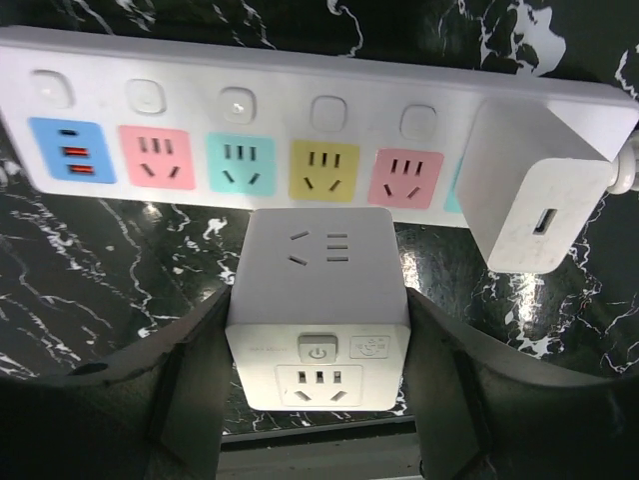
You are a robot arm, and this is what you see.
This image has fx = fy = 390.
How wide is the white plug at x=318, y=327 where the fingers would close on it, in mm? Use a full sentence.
The white plug at x=318, y=327 measures 56 mm across.

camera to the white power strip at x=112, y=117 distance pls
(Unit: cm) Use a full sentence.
Relative to the camera, the white power strip at x=112, y=117 sits at a depth of 18.3 cm.

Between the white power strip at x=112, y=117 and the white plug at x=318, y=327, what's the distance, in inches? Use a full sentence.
The segment joining the white power strip at x=112, y=117 and the white plug at x=318, y=327 has a length of 5.7 in.

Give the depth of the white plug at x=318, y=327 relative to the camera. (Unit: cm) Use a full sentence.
From where the picture was taken, the white plug at x=318, y=327 is about 12.1 cm away.

